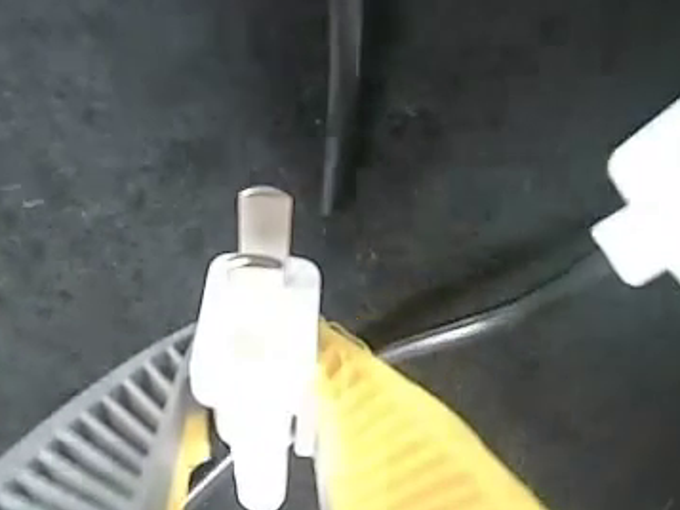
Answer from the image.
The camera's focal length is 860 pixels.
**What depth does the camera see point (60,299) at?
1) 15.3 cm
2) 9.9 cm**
1

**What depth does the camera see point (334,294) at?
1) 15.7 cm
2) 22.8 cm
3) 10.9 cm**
1

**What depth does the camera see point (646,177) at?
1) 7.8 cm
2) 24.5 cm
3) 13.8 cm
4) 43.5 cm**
3

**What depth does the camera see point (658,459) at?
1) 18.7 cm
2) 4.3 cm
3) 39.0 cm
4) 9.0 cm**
1

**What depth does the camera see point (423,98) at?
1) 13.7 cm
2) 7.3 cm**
1

